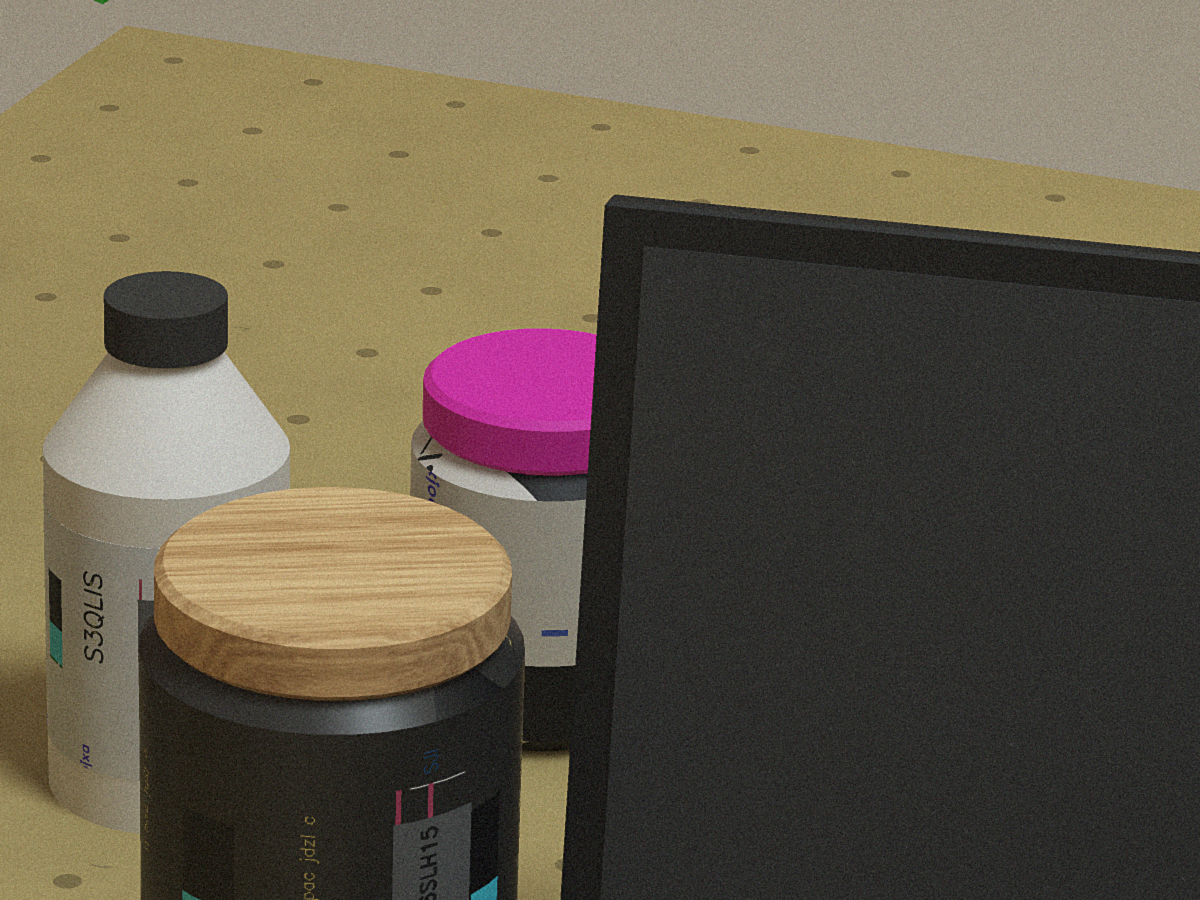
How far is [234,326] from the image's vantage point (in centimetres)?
140.5

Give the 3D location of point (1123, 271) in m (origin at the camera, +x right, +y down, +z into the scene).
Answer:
(0.109, -0.037, 0.928)

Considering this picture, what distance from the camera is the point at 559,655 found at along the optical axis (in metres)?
1.139

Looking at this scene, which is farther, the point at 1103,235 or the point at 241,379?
the point at 1103,235

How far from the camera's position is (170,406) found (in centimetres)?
107.6

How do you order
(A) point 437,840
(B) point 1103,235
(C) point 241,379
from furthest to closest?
(B) point 1103,235
(C) point 241,379
(A) point 437,840

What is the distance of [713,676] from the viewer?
0.966m

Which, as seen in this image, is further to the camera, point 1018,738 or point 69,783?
point 69,783

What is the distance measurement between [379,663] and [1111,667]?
6.25 inches

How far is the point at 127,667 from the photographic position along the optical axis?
109.2 centimetres

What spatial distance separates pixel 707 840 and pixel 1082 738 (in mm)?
86

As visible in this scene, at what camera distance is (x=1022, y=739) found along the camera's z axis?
95.7 cm

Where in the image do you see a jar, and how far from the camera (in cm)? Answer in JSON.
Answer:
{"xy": [330, 704], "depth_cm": 91.5}

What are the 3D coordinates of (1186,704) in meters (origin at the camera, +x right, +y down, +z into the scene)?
(0.125, 0.054, 0.949)

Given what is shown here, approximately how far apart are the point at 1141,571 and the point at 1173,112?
8.622 feet

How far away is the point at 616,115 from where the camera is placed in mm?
1591

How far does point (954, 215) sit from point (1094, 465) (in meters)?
0.581

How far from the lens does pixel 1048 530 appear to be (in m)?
0.944
